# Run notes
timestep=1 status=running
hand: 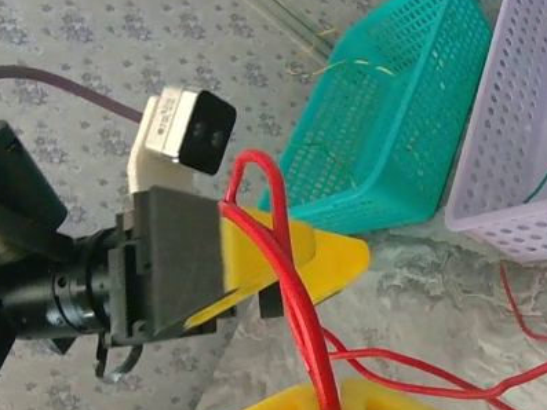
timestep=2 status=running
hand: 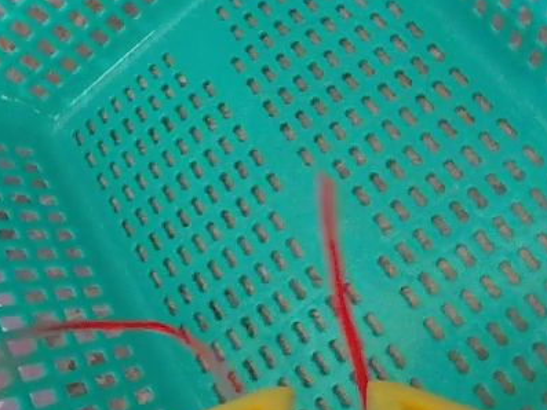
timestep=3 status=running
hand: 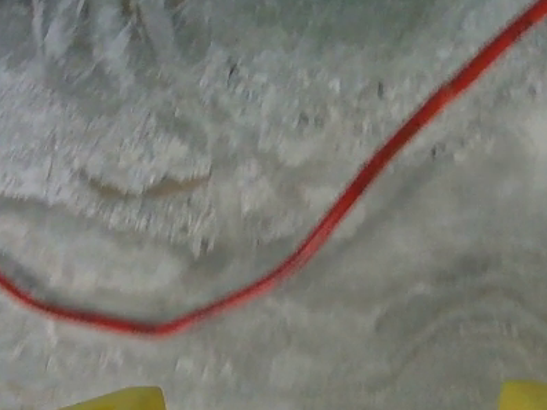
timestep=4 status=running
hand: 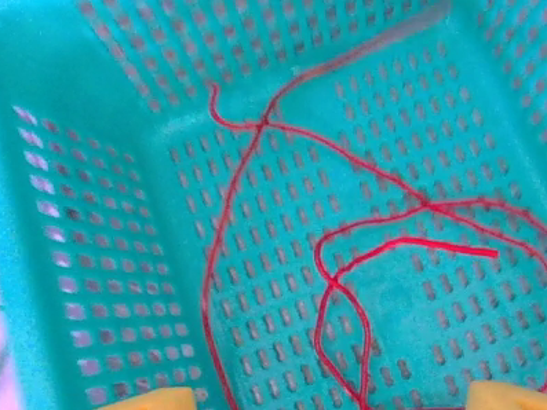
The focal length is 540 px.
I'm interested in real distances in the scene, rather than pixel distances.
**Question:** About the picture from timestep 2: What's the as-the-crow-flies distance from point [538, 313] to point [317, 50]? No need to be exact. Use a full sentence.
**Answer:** Measured in 3D, the distance from point [538, 313] to point [317, 50] is 0.15 metres.

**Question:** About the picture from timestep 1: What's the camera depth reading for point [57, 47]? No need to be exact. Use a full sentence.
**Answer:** As far as I can tell, point [57, 47] is 0.80 metres from the camera.

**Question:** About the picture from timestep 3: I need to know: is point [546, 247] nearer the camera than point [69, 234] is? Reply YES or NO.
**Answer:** YES

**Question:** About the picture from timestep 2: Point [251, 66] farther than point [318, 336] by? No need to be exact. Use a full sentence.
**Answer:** Along the optical axis, point [251, 66] is offset behind point [318, 336] by 0.04 metres.

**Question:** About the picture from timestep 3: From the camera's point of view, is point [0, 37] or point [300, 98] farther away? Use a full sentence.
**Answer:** Depth comparison of point [300, 98] and point [0, 37]: the farther is point [0, 37].

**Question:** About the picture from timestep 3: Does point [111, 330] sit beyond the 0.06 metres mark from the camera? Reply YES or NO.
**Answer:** YES

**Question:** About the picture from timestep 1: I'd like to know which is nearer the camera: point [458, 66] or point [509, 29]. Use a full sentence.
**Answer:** Of point [509, 29] and point [458, 66], the one nearer the lens is point [509, 29].

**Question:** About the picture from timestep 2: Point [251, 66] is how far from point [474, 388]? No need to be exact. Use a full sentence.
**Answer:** The estimated distance from point [251, 66] to point [474, 388] is 0.17 metres.

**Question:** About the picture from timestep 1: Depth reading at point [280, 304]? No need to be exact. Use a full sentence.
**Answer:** Point [280, 304] lies at roughly 0.33 metres from the camera.

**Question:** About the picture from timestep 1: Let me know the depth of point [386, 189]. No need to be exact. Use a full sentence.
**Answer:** Relative to the camera, point [386, 189] sits at a depth of 0.51 metres.

